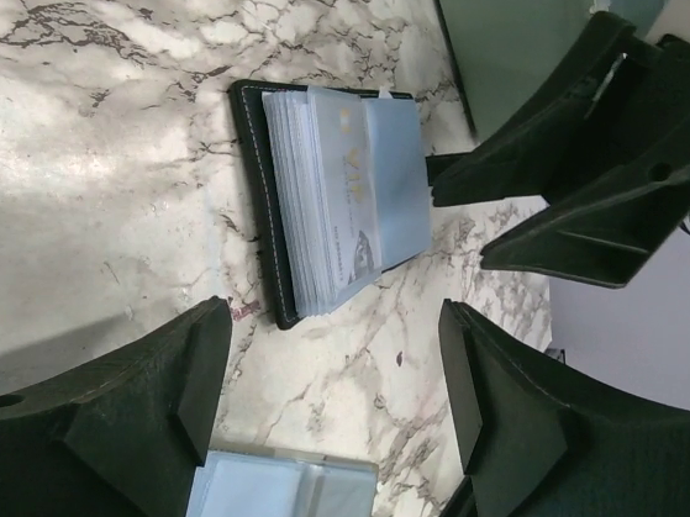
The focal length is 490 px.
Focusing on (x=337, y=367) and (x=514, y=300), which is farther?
(x=514, y=300)

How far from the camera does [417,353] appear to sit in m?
0.33

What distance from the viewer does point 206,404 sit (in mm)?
128

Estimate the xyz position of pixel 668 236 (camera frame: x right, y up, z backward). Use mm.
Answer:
(147, 10, -215)

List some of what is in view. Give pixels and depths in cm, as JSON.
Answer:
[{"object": "cards", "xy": [349, 196], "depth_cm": 22.8}, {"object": "holder", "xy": [256, 185], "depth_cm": 19.9}]

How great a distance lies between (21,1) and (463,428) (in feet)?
0.54

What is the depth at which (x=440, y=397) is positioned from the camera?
0.36 metres

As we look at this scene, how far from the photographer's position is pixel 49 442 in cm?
6.4

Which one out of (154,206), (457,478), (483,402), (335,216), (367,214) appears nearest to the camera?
(483,402)

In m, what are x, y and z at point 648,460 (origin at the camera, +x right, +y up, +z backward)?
(0.031, -0.021, -0.048)

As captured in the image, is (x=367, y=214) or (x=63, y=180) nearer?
(x=63, y=180)

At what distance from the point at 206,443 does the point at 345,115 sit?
15.6cm

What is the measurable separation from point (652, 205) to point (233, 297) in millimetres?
192

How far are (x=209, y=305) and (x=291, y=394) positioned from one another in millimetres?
100

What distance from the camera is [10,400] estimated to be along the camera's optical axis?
0.08 meters

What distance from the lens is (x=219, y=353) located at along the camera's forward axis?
5.43 inches

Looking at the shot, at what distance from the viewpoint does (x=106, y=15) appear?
0.491 feet

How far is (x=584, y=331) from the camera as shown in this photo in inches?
27.74
